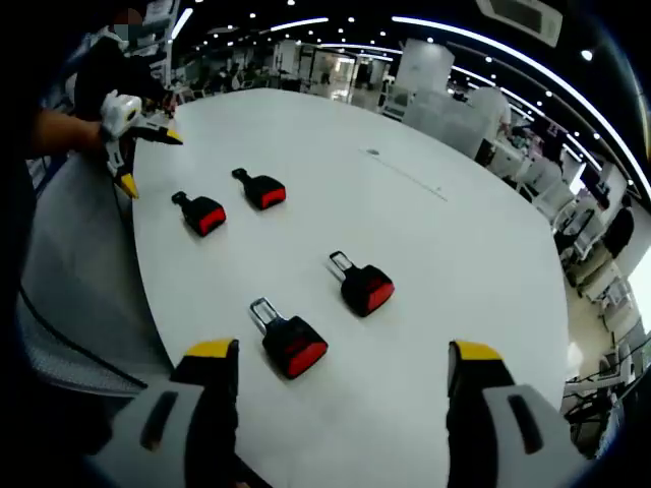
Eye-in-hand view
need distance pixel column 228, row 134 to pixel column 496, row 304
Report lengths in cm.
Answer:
79.6cm
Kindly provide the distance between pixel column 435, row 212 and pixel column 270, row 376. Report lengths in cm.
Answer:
40.5cm
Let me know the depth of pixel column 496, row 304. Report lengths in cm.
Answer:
26.9cm
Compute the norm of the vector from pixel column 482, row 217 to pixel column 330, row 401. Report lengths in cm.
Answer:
52.0cm
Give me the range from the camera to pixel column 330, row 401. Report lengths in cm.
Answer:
16.7cm
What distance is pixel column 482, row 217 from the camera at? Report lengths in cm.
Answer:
44.2cm
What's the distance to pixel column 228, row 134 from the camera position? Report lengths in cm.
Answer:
54.9cm
